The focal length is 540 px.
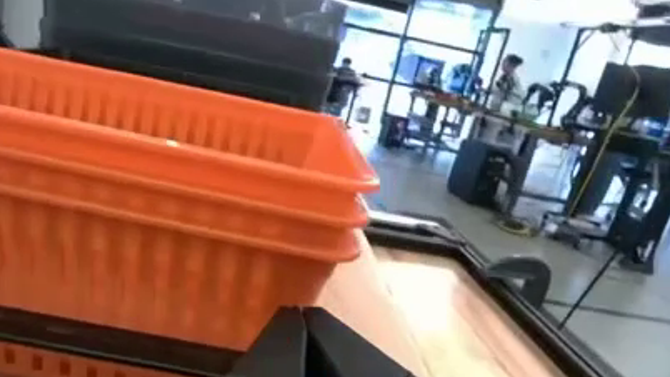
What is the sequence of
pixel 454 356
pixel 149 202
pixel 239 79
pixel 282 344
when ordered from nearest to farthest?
pixel 282 344, pixel 149 202, pixel 239 79, pixel 454 356

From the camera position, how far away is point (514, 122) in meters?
5.68

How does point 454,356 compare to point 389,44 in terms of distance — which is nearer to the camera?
point 454,356

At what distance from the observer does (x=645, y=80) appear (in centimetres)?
525.0

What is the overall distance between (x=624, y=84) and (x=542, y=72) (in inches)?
30.55

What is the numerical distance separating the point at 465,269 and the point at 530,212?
515.6 cm

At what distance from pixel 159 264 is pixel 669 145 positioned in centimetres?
575.5

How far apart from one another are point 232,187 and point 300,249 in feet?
0.07

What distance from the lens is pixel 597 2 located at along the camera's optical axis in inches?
229.09

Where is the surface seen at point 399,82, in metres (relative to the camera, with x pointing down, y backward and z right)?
(-1.078, -5.877, 0.630)

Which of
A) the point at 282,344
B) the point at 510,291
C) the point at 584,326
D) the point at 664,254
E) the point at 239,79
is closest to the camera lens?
the point at 282,344

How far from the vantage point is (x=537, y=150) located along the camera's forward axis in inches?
233.67

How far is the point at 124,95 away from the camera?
0.21m

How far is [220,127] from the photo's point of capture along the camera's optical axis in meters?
0.23

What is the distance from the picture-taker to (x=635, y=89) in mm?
5241

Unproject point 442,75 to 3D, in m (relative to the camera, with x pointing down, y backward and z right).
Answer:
(-1.137, -5.899, 1.064)

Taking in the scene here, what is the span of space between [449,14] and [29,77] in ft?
19.70

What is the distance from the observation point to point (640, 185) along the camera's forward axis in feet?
17.34

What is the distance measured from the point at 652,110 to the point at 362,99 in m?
2.58

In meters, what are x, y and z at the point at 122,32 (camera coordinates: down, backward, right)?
(-0.097, -0.331, -0.132)

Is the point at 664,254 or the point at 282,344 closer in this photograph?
the point at 282,344

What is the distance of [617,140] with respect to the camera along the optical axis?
5.29 m

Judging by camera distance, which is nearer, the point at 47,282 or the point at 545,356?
the point at 47,282
